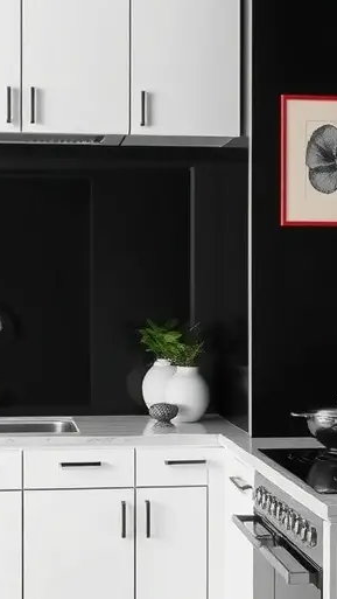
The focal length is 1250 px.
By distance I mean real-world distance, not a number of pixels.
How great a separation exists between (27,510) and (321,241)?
1.34 metres

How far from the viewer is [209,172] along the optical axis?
4.88m

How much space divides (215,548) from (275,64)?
1.66 m

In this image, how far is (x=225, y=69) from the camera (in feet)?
14.5

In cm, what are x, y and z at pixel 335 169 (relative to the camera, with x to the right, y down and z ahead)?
(57, -44, 426)

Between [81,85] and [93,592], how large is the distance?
175 cm

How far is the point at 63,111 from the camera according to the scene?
443 centimetres

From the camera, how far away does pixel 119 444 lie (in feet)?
13.9

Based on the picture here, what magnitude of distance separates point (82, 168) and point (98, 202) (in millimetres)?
143

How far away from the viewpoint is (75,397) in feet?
16.0

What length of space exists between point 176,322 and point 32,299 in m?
0.57

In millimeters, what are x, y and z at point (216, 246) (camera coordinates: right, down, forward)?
(185, -202, 4842)

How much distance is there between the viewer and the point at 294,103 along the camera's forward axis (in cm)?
424

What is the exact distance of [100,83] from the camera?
443 centimetres

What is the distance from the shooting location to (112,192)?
4877 millimetres

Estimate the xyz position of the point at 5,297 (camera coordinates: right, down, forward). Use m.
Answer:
(-0.63, -0.01, 4.86)

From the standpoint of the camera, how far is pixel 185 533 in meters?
4.27

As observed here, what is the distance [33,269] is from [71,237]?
191 mm
